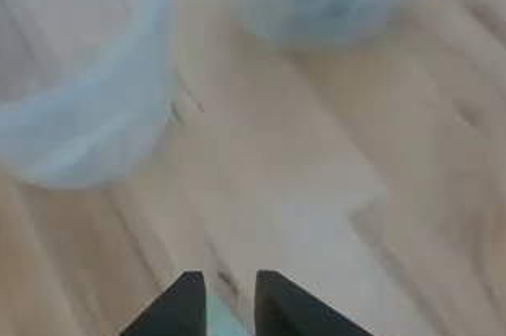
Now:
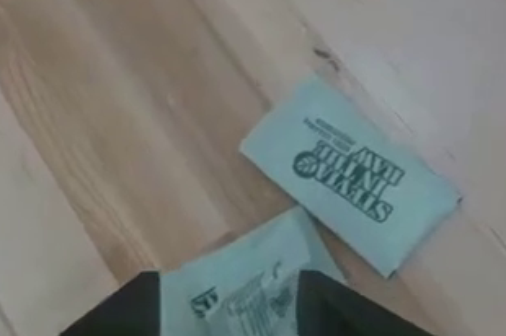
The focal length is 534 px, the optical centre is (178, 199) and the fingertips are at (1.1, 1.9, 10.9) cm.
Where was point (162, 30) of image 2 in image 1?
[92, 238]
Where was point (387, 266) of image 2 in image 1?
out of view
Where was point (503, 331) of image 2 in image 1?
out of view
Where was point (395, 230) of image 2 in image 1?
out of view
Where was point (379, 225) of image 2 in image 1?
out of view
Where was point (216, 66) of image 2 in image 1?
[134, 275]
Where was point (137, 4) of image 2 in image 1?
[76, 214]
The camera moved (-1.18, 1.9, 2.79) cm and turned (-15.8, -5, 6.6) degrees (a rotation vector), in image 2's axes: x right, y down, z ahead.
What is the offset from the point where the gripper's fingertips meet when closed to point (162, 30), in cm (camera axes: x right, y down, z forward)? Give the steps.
Match in image 1: (92, 238)
Lens distortion: small
Without the rotation = (92, 238) rotated by (15.8, 5, -6.6) degrees = (135, 97)
Disparity in y = 97 − 30 = 67 px
Pixels from centre = 97 − 199 = -102 px
Depth = (focal length × move down − pixels from centre × move ahead) ÷ disparity = (534 × 1.9 − (-102) × 2.79) ÷ 67 = (1014.6 − (-284.58)) ÷ 67 = 1299.18 ÷ 67 = 19.4 cm
Right of the camera = (x − centre x) × depth ÷ focal length = (162 − 178) × 19.4 ÷ 534 = -0.6 cm
Down from the camera = (y − centre y) × depth ÷ focal length = (30 − 199) × 19.4 ÷ 534 = -6.1 cm
From the fingertips = (right, down, depth) − fingertips = (-0.6, -6.1, 19.4) − (1.1, 1.9, 10.9) = (-1.7, -8.0, 8.5) cm
Is that point where the fingertips would close? no
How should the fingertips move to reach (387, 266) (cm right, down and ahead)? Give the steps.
Match in image 1: out of view, so can't triangulate
Depth by eye ≈ 16.3 cm
Right of the camera = (x − centre x) × depth ÷ focal length = (387 − 178) × 16.3 ÷ 534 = 6.4 cm
Down from the camera = (y − centre y) × depth ÷ focal length = (266 − 199) × 16.3 ÷ 534 = 2.0 cm
From the fingertips = (right, down, depth) − fingertips = (6.4, 2.0, 16.3) − (1.1, 1.9, 10.9) = (5.3, 0.1, 5.4) cm
Is that point where the fingertips would close? no
